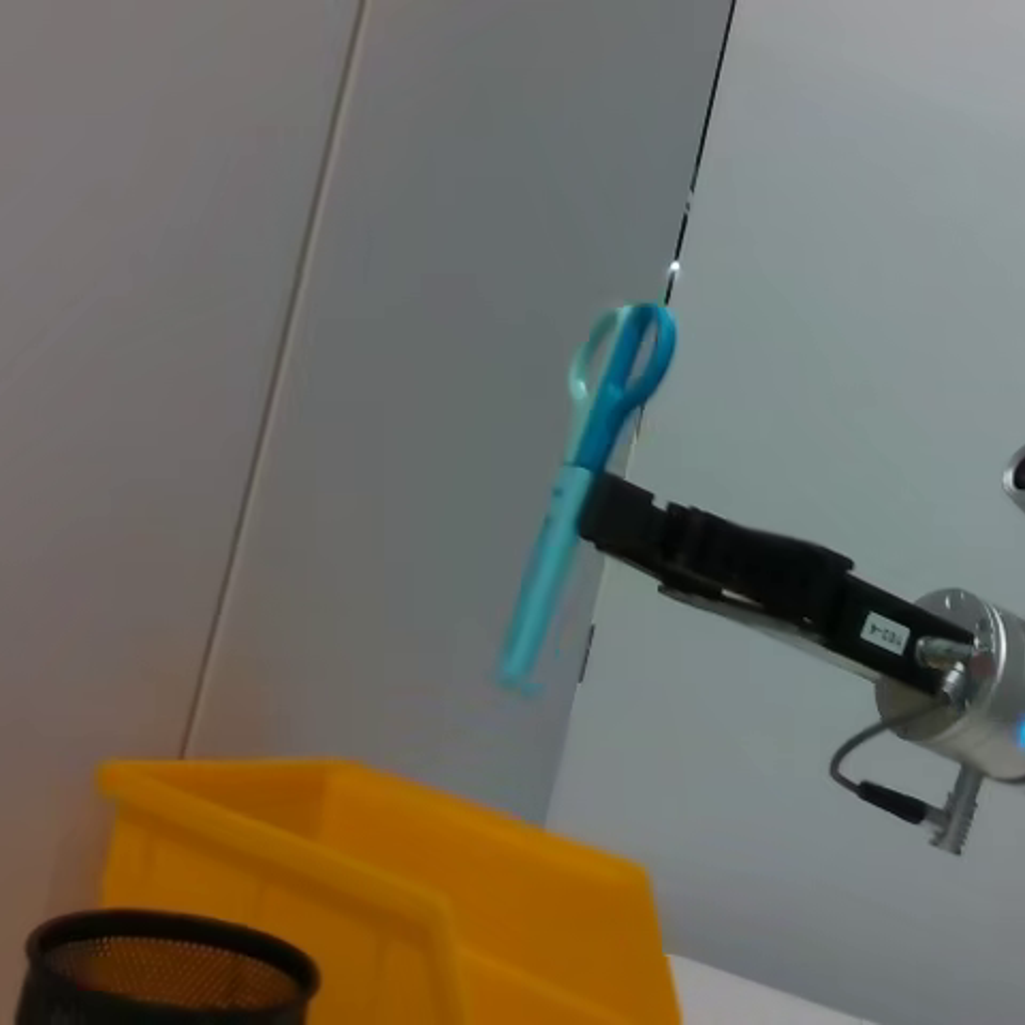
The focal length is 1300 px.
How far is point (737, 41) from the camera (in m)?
0.992
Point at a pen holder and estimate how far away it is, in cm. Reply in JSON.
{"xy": [167, 972], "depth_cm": 41.7}
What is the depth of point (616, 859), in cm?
56.0
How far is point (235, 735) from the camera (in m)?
0.621
